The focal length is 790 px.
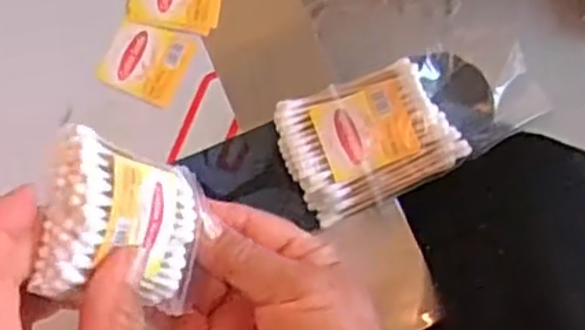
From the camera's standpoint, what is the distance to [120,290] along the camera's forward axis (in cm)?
26.2

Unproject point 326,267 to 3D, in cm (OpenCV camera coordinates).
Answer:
(1.4, 4.3, 33.4)

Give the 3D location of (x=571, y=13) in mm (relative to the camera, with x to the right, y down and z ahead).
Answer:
(319, -174, 925)

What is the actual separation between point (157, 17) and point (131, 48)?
2.2 cm

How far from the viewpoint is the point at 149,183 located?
28.6cm

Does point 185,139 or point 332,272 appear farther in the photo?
point 185,139

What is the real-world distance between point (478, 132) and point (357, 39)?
56.2cm

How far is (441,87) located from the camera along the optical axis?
15.53 inches

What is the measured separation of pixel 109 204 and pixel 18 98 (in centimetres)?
17.2

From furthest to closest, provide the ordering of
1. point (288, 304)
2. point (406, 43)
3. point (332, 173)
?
point (406, 43), point (332, 173), point (288, 304)

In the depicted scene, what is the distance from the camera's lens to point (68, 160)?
25.7cm

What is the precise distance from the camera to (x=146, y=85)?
0.41m

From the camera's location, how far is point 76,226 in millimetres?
255

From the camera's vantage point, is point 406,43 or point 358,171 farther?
point 406,43

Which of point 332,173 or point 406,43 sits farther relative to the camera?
point 406,43

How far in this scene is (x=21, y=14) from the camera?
418 mm

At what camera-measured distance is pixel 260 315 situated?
0.32 meters

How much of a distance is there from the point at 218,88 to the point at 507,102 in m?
0.14

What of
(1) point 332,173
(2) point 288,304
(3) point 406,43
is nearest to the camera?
(2) point 288,304

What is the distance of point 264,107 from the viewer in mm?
406

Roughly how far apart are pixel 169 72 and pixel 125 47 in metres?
0.03

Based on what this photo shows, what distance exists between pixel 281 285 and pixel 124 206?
7.7 centimetres

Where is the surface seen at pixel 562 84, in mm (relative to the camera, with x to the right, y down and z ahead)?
(319, -96, 959)
